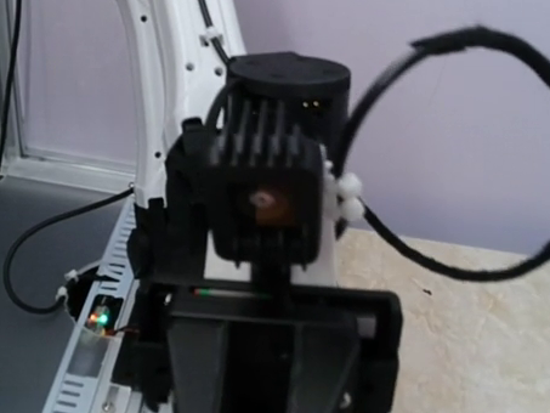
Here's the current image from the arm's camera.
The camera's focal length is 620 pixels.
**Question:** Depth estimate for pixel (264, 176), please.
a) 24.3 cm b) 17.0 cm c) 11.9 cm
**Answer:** b

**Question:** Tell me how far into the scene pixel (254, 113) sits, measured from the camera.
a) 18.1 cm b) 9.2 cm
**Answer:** a

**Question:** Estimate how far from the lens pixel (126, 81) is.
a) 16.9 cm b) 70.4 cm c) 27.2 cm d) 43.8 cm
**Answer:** b

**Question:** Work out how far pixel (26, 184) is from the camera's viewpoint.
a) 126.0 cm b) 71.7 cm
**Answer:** b

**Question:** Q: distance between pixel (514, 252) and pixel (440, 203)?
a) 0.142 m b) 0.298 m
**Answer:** a

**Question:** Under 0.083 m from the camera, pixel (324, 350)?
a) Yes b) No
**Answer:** b

